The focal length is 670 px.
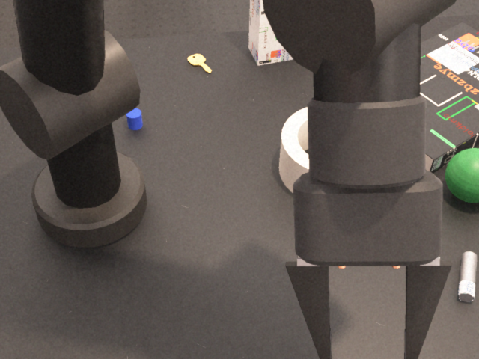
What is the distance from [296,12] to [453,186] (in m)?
0.37

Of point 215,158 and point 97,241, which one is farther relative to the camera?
point 215,158

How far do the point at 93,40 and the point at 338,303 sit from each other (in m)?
0.32

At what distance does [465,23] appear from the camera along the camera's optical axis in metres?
0.94

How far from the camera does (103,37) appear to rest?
54.0 centimetres

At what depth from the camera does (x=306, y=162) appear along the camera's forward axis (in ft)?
2.24

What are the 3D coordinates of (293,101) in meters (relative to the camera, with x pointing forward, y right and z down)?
(0.821, 0.066, -0.095)

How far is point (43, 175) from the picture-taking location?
68.2cm

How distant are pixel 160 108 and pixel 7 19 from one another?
175.6 cm

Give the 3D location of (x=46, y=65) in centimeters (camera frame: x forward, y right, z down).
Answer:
(51.9, -14.9, -8.8)

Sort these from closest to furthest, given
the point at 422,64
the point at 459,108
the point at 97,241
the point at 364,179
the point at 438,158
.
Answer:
the point at 364,179, the point at 97,241, the point at 438,158, the point at 459,108, the point at 422,64

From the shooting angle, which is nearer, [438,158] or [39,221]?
[39,221]

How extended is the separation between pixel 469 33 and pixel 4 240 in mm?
631

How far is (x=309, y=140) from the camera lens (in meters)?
0.42

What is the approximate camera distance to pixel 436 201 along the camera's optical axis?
411 millimetres

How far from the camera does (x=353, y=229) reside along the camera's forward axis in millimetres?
415

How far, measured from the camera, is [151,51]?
884 millimetres
